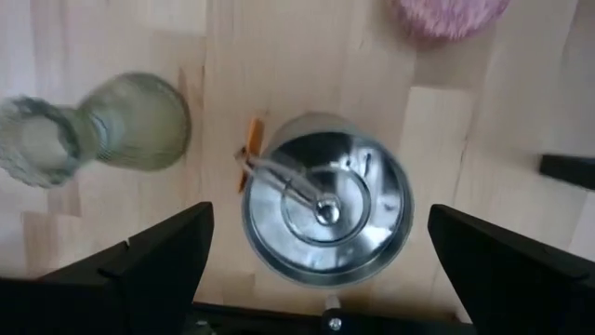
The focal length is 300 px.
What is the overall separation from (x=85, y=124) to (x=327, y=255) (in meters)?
0.132

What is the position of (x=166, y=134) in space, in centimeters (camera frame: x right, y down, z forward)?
(-8.5, -2.1, 19.7)

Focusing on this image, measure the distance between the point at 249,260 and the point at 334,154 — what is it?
14.6 centimetres

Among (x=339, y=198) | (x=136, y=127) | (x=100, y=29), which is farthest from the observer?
(x=100, y=29)

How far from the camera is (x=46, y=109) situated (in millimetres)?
129

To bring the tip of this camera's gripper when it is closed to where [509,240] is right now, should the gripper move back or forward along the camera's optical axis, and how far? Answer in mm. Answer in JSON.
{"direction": "back", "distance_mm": 33}

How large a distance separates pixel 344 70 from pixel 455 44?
0.243 feet

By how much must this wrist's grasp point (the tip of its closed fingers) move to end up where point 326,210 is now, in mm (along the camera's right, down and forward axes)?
(3, 1, 22)

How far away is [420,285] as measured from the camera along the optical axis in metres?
0.240

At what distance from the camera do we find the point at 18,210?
237 mm

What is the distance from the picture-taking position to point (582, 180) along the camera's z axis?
175 millimetres

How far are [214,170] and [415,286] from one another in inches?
7.17

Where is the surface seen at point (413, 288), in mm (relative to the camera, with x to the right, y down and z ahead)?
(94, 98, 241)

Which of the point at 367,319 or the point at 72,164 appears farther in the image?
the point at 367,319

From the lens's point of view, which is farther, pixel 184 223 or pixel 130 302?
pixel 184 223

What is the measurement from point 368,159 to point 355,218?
0.027 m

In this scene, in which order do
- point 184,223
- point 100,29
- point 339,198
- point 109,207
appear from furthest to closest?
point 109,207
point 100,29
point 339,198
point 184,223

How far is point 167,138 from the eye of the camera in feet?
0.651

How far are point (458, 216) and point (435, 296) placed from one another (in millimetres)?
185

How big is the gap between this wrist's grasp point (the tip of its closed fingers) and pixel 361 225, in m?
0.034

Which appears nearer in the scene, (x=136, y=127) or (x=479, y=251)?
(x=479, y=251)

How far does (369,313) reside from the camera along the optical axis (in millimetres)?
247

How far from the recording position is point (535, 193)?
219 mm

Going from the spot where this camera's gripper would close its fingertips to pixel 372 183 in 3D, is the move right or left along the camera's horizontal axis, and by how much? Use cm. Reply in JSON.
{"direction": "right", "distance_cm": 2.3}

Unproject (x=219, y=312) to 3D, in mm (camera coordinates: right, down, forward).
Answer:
(-62, 118, 243)

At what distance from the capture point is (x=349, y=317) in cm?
22.2

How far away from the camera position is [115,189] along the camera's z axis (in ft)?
0.752
